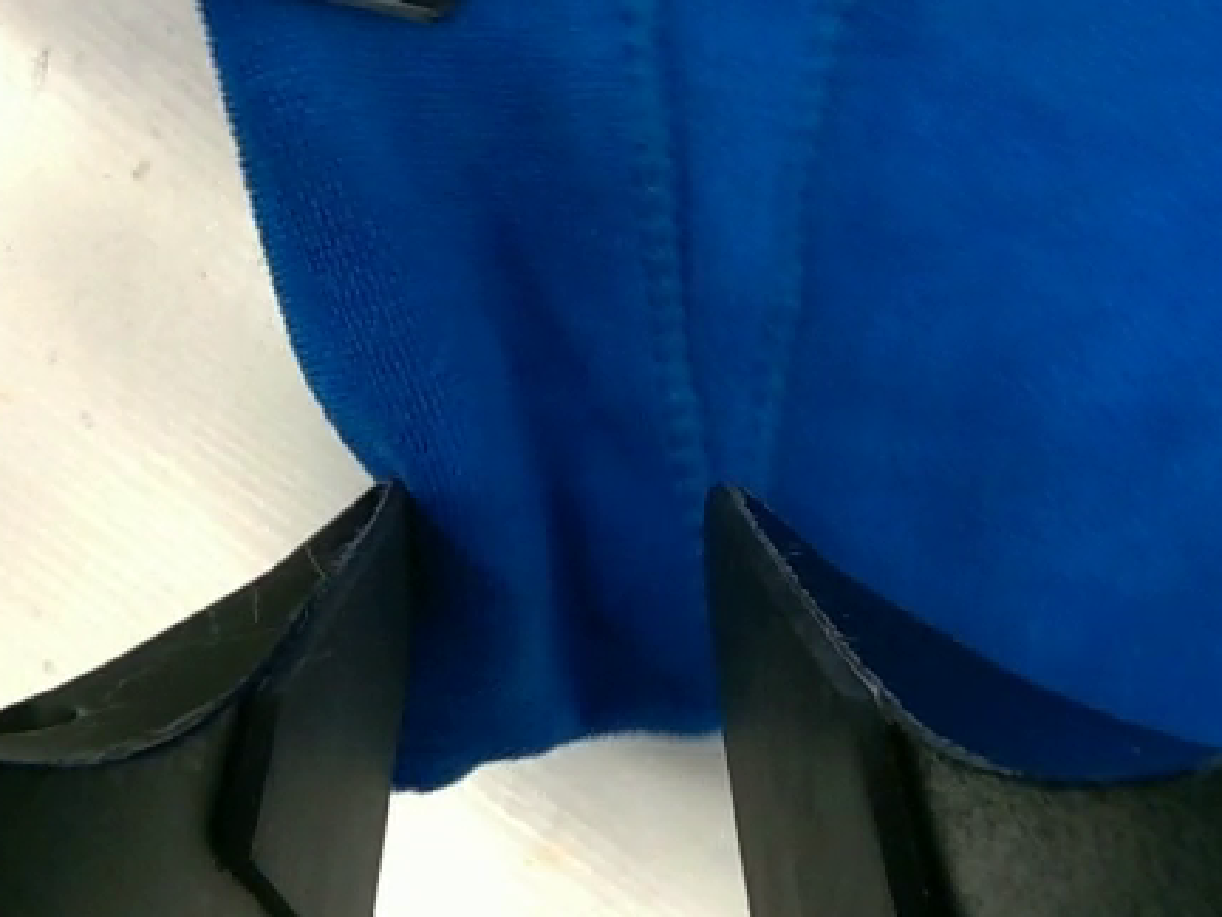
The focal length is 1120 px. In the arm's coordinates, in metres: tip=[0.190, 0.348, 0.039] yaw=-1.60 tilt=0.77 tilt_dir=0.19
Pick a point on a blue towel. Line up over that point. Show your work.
Blue towel: at (1002, 165)
Going straight down, the gripper lands at: (576, 493)
Error right in the image ≈ 0.058 m
Error up in the image ≈ 0.046 m
Image right, in the arm's axes = (cos(yaw), sin(yaw)) = (cos(-1.60), sin(-1.60)) = (-0.029, -1.000)
Image up, in the arm's axes = (-sin(yaw), cos(yaw)) = (1.000, -0.029)
Move = error right × image right + error up × image up = 0.058 × (-0.029, -1.000) + 0.046 × (1.000, -0.029) = (0.044, -0.059) m
Target = tip + move = (0.190, 0.348) + (0.044, -0.059) = (0.234, 0.289) m
Distance to move = √(0.044² + (-0.059)²) = 0.074 m
Already lined up (within 0.02 m)? 0.074 ≥ 0.02, so no
